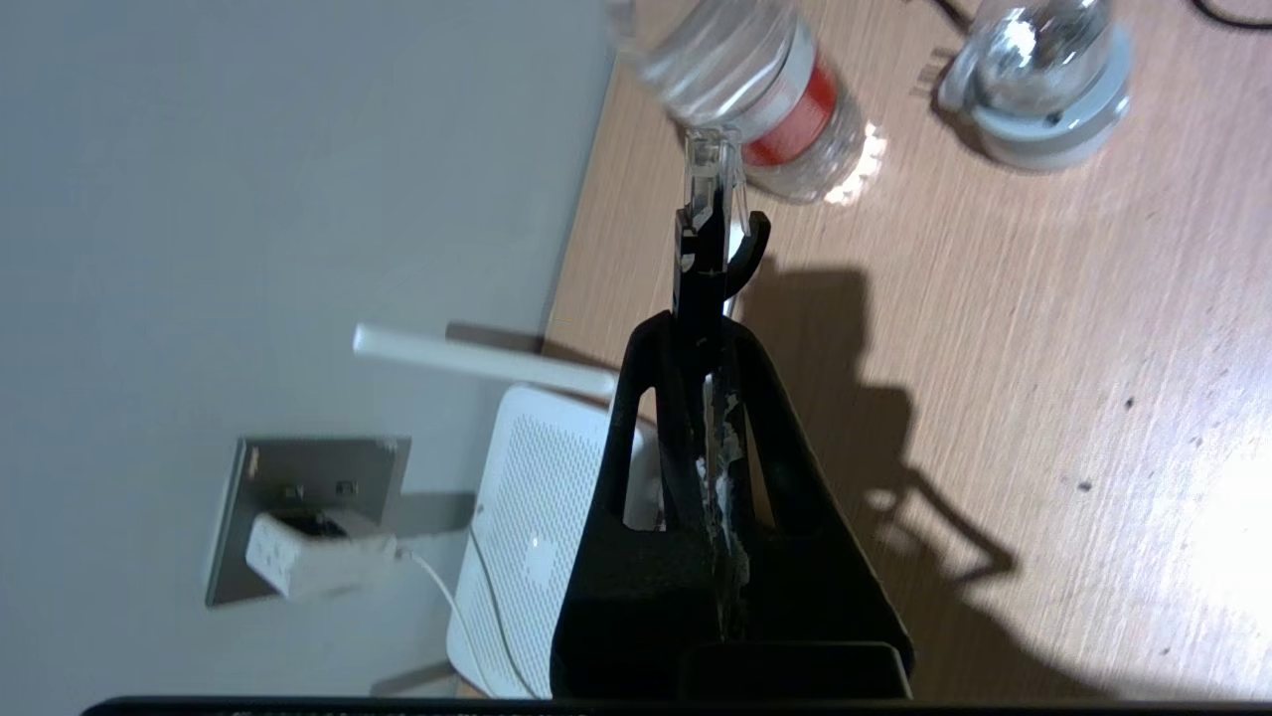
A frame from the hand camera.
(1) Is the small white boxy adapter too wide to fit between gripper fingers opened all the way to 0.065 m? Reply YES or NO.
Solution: NO
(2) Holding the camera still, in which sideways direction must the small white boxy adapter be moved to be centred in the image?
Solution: Right
